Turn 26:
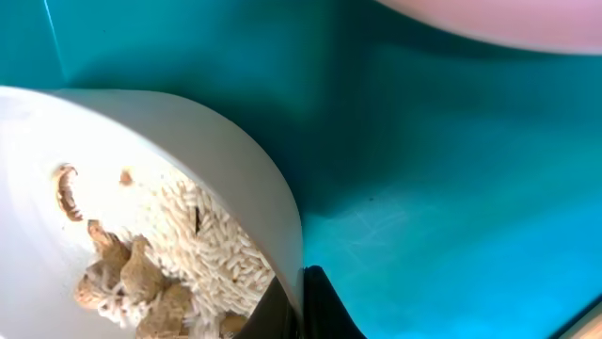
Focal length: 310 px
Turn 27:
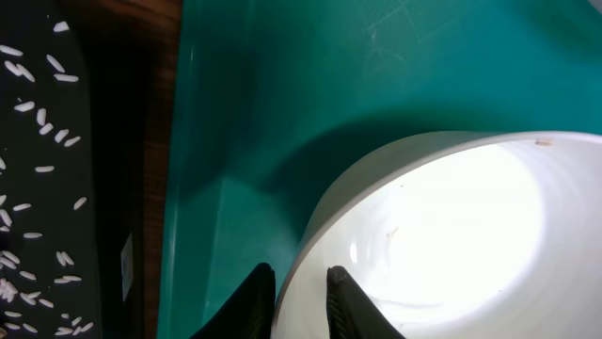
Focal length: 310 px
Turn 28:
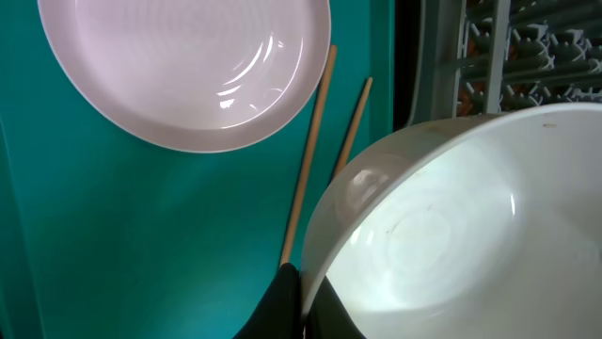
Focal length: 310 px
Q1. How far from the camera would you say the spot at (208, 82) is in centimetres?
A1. approx. 23.0 cm

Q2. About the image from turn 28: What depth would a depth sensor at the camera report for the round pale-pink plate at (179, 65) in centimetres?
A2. approx. 22.2 cm

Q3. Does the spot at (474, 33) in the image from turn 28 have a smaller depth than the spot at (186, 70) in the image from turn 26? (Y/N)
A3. N

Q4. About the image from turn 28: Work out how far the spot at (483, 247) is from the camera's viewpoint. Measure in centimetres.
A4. approx. 12.4 cm

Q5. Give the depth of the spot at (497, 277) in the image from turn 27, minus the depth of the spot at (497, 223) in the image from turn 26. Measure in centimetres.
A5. 2.5 cm

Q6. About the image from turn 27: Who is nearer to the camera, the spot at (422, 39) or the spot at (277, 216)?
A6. the spot at (422, 39)

